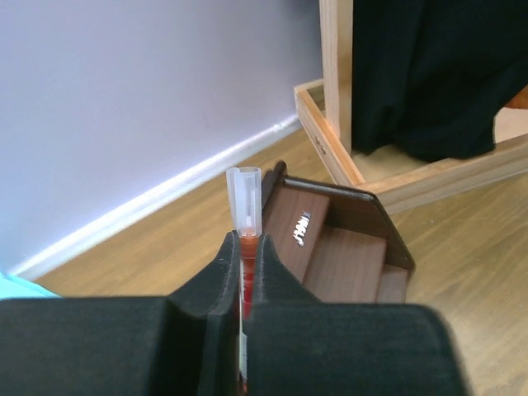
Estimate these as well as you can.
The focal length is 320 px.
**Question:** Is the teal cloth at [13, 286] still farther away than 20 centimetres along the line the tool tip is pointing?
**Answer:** No

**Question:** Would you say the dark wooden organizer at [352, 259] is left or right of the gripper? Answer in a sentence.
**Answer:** For the dark wooden organizer at [352, 259], it's right.

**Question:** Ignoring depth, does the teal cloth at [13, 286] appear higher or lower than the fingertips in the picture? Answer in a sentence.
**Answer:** The teal cloth at [13, 286] is lower in the picture.

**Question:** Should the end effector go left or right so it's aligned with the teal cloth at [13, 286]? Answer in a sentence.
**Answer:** I'd say left.

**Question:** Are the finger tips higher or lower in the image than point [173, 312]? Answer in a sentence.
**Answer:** The finger tips are higher in the image.

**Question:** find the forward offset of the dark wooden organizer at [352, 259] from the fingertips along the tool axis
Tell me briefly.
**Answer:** 5.0 centimetres in the pointing direction.

